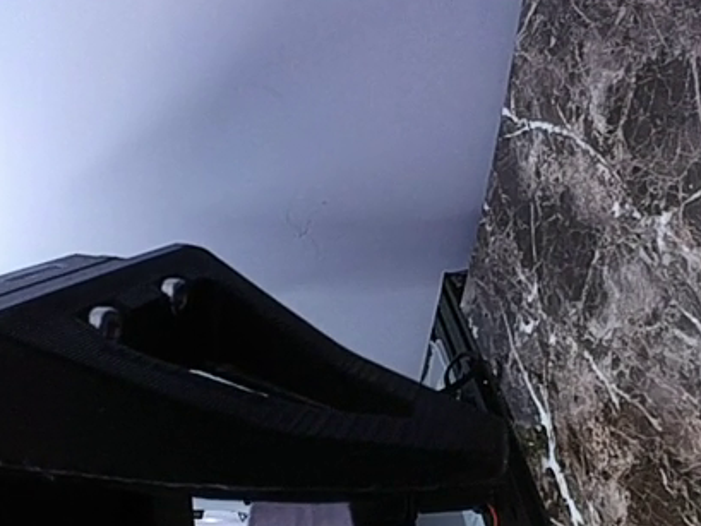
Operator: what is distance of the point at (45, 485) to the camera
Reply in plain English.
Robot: The distance between the lens and the point at (45, 485) is 8.4 cm.
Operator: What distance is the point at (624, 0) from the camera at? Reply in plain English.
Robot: The distance from the camera to the point at (624, 0) is 27.5 cm.
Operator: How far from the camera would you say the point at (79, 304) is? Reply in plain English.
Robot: The point at (79, 304) is at a depth of 8.4 cm.
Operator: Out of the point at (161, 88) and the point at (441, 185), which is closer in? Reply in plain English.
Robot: For the point at (161, 88) versus the point at (441, 185), closer to the camera is the point at (161, 88).
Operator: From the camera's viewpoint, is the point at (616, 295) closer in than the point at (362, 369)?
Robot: no
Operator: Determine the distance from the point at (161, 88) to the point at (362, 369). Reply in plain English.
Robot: A string stretched from the point at (161, 88) to the point at (362, 369) would measure 42.3 cm.
